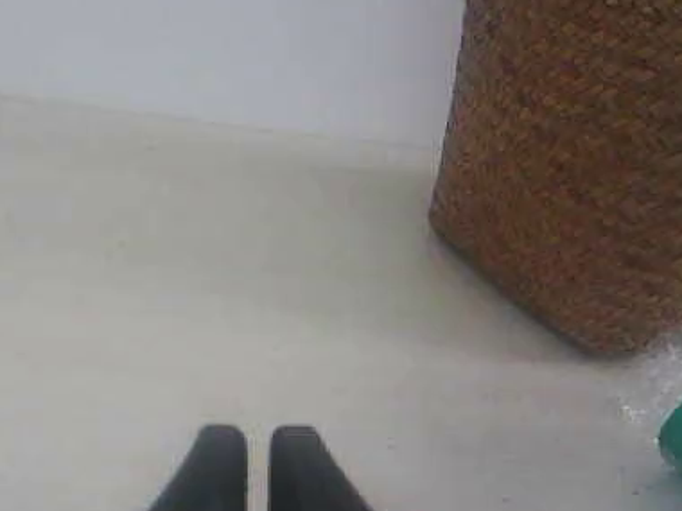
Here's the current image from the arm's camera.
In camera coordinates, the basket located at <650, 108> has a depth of 41.3 centimeters.
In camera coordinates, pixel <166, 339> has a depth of 43.3 centimeters.
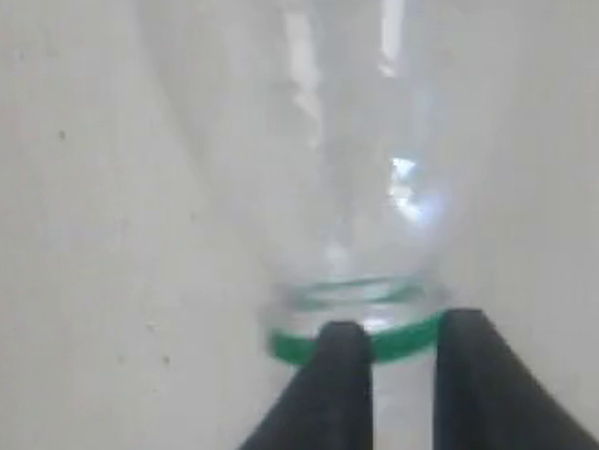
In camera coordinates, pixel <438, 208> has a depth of 18.1 centimeters.
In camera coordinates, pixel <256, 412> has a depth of 21.5 centimeters.
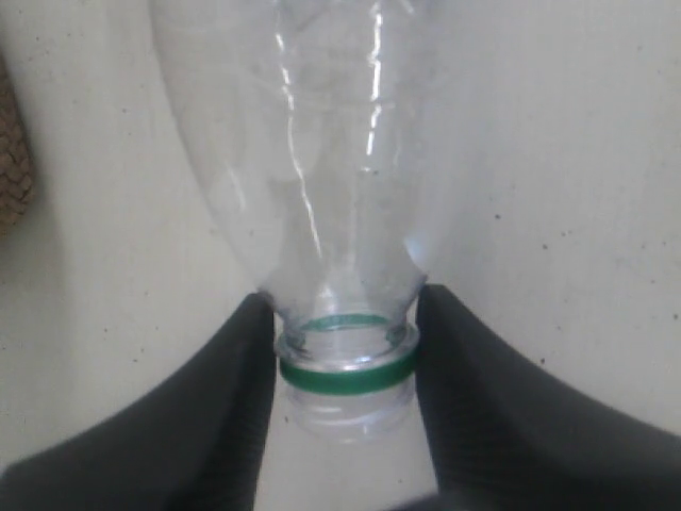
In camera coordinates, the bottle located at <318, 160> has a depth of 14.2 centimeters.
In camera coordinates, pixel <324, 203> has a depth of 14.4 centimeters.
